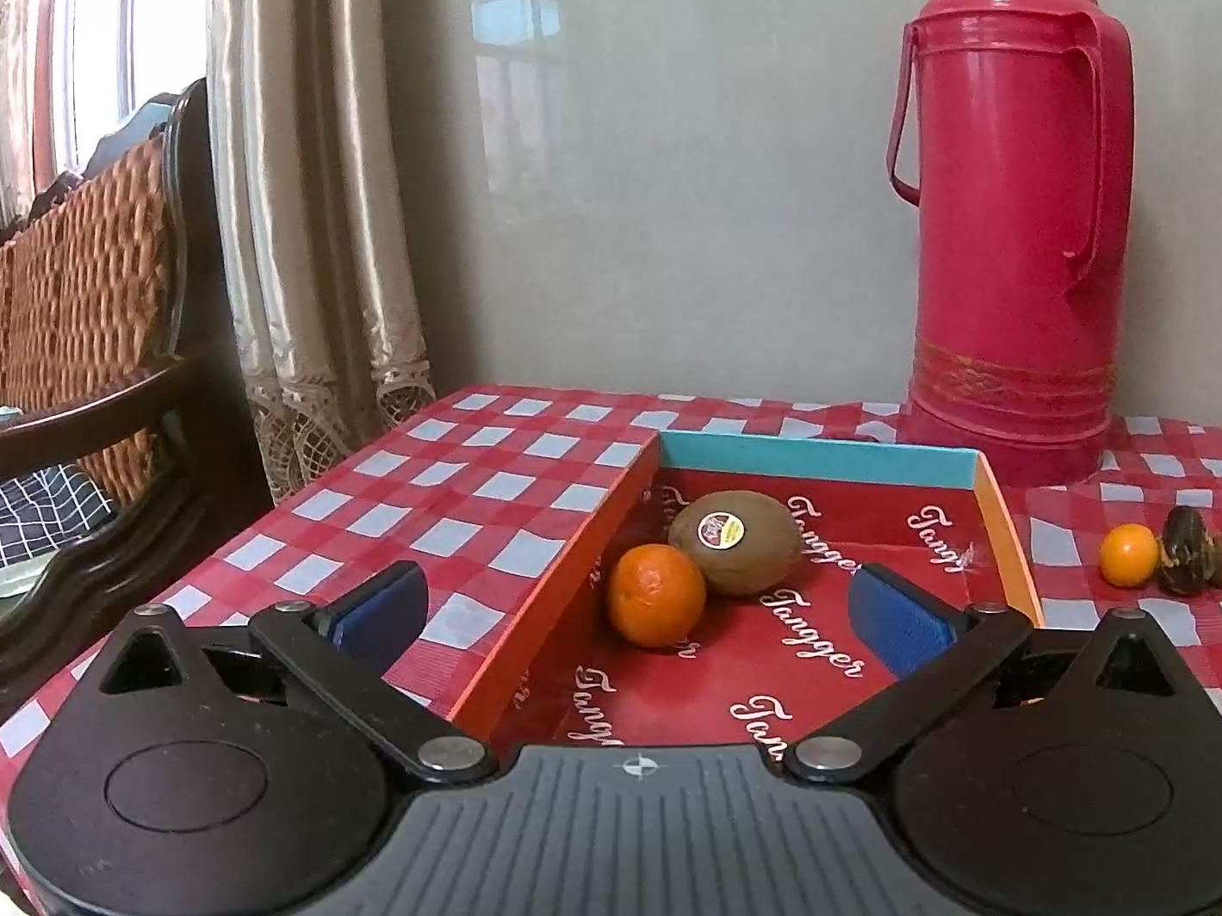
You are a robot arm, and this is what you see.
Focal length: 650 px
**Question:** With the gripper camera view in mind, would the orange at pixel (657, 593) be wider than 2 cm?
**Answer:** yes

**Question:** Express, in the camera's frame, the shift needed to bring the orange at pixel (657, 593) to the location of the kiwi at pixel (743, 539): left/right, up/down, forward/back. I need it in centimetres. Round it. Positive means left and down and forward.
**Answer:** -4, -2, +2

